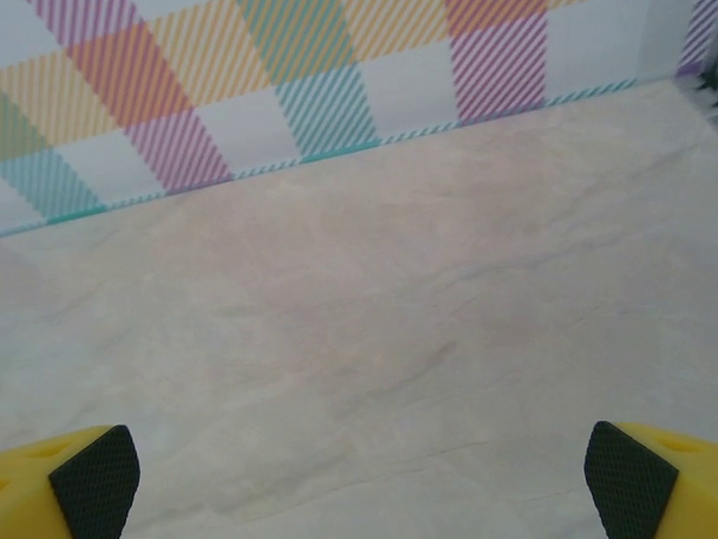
Measured from the camera, the closer of pixel (502, 125) and pixel (79, 401) is pixel (79, 401).
Measured from the camera, pixel (608, 85) is 46.4 cm away.
The camera is separated from pixel (511, 495) by 24.9 cm.
The nearer to the camera, of pixel (573, 163) and pixel (370, 427), is pixel (370, 427).
